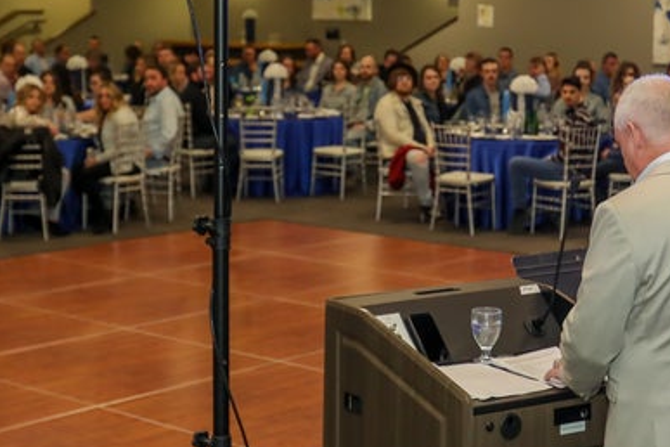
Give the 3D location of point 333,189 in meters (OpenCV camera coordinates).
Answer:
(-0.02, -0.32, 14.06)

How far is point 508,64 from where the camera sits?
14.7 meters

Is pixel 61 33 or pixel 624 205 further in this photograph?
pixel 61 33

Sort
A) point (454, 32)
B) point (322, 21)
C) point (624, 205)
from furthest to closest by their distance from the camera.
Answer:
point (322, 21) → point (454, 32) → point (624, 205)

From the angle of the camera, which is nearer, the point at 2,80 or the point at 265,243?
the point at 265,243

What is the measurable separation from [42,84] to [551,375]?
30.1ft

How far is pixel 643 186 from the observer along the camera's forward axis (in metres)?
2.98

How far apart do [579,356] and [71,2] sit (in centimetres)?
2392

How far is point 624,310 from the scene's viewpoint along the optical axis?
2941 millimetres

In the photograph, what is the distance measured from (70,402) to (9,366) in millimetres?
769

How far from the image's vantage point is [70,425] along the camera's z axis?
6372 millimetres

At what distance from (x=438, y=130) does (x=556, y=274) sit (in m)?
8.00

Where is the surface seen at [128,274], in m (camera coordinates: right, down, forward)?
(-1.33, 0.33, 9.76)

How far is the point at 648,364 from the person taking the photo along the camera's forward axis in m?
2.99

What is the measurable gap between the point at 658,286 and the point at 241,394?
13.4 ft

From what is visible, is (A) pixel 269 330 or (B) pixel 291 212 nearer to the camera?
(A) pixel 269 330

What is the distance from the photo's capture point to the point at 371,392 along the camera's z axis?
3.55 meters

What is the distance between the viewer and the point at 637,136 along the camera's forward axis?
3.03 m

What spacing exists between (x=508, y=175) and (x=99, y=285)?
3.65 metres

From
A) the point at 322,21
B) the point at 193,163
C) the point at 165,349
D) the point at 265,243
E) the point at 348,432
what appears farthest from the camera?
the point at 322,21

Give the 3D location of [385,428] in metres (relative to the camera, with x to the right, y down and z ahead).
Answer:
(0.12, 0.47, 3.50)

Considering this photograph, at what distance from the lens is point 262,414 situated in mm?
6482

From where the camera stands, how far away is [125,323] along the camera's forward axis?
27.3 feet
